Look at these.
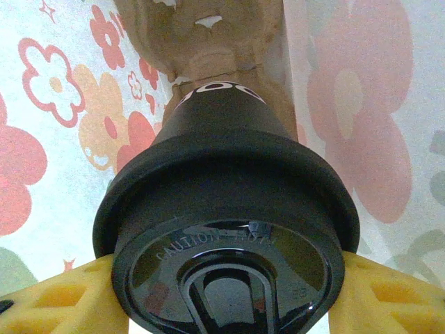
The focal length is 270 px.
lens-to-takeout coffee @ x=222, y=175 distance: 7.0 centimetres
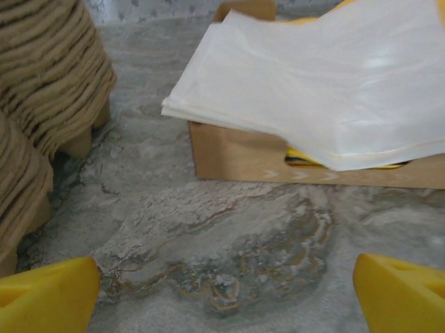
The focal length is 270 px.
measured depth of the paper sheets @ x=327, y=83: 21.6 centimetres
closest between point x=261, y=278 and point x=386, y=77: point x=261, y=278
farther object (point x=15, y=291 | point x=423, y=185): point x=423, y=185
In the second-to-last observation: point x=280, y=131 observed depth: 9.8 centimetres
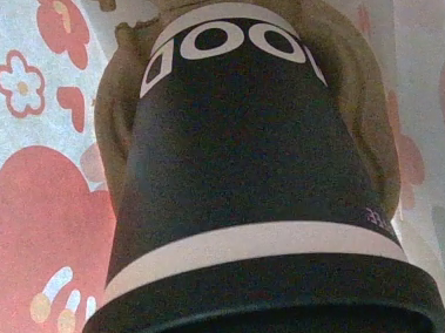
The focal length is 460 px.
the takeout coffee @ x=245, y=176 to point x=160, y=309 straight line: 2.9 centimetres
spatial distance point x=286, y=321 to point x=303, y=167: 3.1 centimetres
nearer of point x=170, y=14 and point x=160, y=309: point x=160, y=309
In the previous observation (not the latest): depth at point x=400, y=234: 17.8 centimetres
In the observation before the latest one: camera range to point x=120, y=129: 25.7 centimetres
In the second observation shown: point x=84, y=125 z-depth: 19.8 centimetres
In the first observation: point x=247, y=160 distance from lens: 7.2 centimetres
